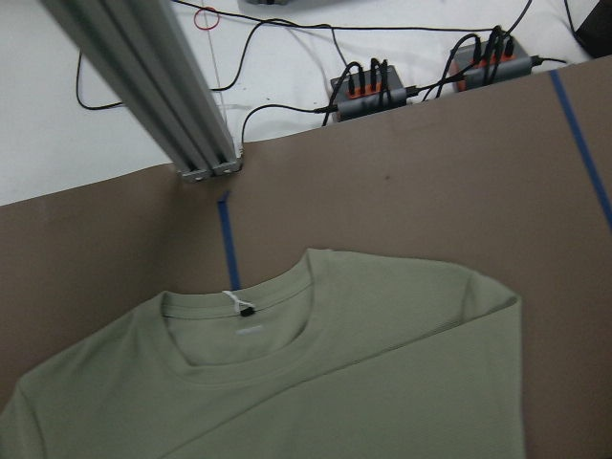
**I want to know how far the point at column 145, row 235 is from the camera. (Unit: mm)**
about 488 millimetres

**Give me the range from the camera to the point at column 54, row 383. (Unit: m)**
about 0.454 metres

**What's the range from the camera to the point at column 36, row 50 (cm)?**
about 68.9 centimetres

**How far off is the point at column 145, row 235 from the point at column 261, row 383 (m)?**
about 0.204 metres

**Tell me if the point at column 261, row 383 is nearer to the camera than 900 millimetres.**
yes

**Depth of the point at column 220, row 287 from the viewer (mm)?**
about 470 millimetres

